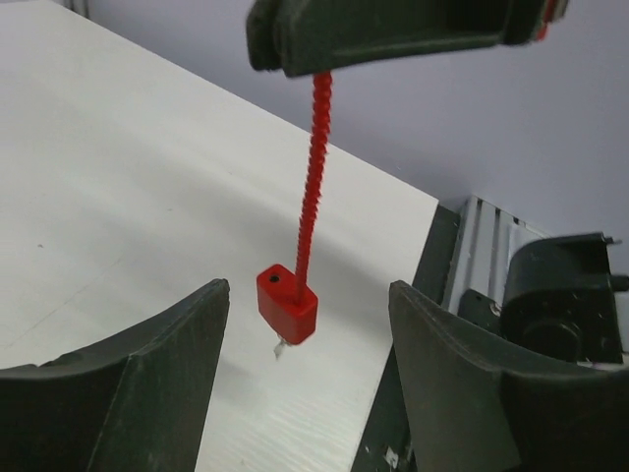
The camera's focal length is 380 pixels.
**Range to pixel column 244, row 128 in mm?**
Approximately 518 mm.

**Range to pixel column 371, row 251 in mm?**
Approximately 421 mm.

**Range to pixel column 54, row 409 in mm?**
Approximately 50 mm.

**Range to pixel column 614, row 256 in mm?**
Approximately 258 mm.

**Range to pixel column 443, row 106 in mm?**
Approximately 530 mm.

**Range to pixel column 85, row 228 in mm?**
Approximately 329 mm.

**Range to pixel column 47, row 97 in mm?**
Approximately 440 mm.

